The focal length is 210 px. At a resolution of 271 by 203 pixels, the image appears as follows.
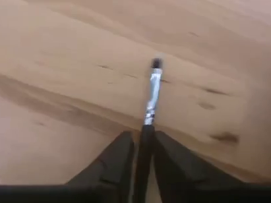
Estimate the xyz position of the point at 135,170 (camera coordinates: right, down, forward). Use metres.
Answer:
(0.000, 0.032, 0.098)

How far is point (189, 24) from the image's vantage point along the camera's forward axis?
0.380ft

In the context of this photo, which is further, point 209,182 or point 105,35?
point 105,35

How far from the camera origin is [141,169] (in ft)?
0.324

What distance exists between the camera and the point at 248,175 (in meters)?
0.105

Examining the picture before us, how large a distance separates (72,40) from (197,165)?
0.083 m

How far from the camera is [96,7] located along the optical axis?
0.113m

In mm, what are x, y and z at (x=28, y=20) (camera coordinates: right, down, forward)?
(-56, -42, 108)

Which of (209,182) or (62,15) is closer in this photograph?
(209,182)

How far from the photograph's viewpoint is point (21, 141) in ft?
0.319

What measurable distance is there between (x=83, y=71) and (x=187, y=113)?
55 mm

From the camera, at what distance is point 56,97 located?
0.103 metres

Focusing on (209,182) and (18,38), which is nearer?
(209,182)

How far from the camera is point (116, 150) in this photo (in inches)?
3.15

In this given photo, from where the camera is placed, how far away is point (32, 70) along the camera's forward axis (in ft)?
0.340

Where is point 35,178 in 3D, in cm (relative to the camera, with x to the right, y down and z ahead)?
(-4.6, 3.6, 9.5)

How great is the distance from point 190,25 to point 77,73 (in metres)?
0.065

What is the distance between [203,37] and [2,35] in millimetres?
104

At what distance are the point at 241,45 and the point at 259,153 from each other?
0.184 feet

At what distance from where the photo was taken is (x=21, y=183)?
0.309 feet

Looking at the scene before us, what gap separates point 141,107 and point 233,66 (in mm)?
53
